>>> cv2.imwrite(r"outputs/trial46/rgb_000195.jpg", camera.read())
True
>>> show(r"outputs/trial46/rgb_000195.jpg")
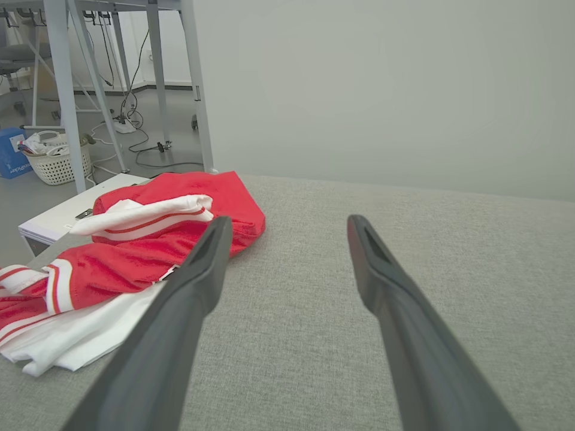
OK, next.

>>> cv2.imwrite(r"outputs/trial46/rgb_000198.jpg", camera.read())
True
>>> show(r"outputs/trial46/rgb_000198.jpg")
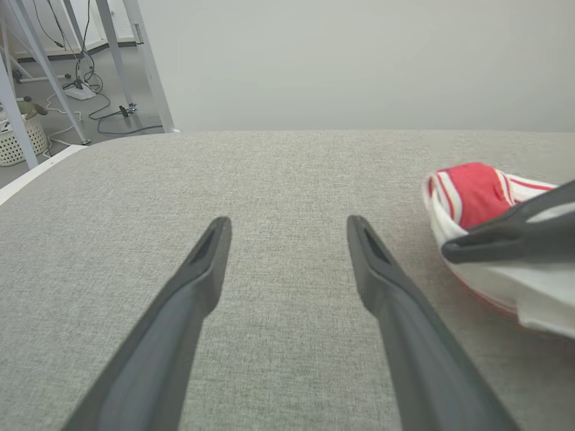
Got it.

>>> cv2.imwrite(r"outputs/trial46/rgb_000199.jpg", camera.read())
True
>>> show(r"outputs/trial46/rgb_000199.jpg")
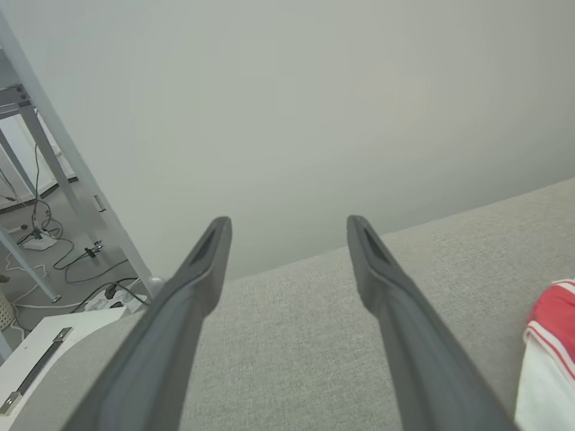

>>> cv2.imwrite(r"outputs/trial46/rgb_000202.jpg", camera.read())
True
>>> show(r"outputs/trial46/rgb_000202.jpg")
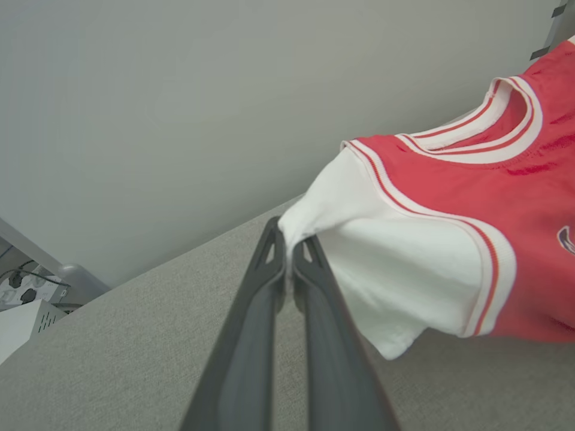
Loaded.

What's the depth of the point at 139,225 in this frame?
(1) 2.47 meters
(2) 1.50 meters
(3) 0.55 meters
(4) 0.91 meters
3
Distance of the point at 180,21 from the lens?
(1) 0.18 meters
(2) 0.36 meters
2
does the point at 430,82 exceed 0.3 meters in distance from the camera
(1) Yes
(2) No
1
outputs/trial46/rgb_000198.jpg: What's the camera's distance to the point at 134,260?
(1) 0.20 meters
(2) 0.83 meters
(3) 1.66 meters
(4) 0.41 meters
1
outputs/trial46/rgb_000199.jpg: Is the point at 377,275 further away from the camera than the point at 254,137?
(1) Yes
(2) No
2
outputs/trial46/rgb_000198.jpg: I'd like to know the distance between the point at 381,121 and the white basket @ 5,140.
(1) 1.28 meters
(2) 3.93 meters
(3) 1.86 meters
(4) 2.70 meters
1
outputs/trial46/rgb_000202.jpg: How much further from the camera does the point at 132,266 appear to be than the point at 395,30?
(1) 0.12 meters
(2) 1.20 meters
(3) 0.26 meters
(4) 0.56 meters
1
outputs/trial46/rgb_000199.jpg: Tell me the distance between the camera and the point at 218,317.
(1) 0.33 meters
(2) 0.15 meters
1
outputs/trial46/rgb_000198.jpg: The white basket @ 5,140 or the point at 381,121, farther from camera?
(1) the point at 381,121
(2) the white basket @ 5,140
2
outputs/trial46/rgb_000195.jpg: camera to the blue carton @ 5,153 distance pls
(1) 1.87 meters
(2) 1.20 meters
2
